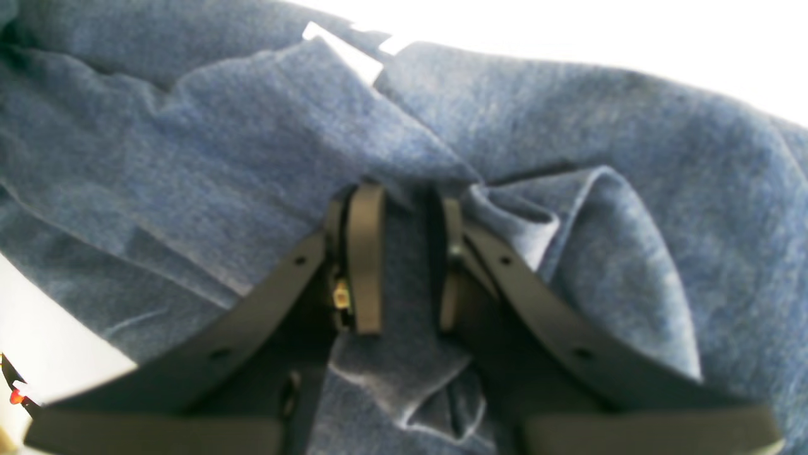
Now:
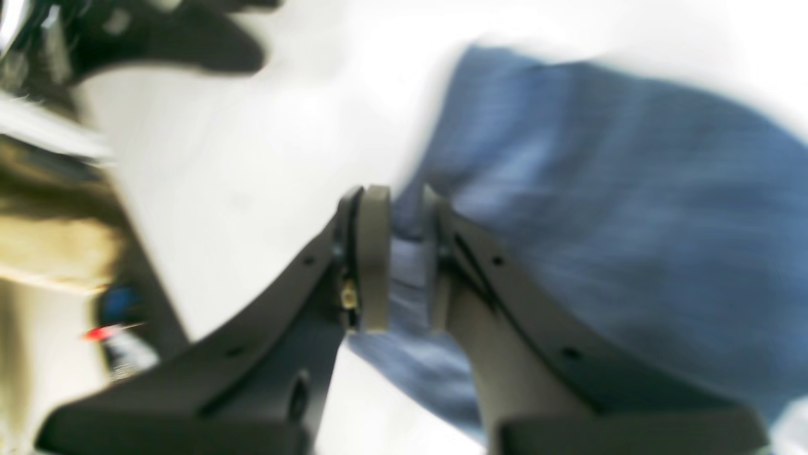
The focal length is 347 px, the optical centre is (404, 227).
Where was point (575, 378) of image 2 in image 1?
on the gripper
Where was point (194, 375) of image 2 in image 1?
on the gripper
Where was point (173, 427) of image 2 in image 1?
on the gripper
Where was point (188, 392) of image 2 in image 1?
on the gripper
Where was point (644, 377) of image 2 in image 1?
on the gripper
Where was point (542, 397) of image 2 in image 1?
on the gripper
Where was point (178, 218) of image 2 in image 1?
out of view
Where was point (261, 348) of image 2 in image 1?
on the gripper
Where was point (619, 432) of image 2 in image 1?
on the gripper
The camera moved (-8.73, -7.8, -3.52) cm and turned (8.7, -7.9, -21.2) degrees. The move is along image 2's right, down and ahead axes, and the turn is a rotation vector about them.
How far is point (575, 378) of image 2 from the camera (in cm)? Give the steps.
Match in image 1: it moves with the camera, so can't triangulate
Estimated depth ≈ 5.1 cm
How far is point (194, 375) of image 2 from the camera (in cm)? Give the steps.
Match in image 1: it moves with the camera, so can't triangulate
Estimated depth ≈ 5.2 cm
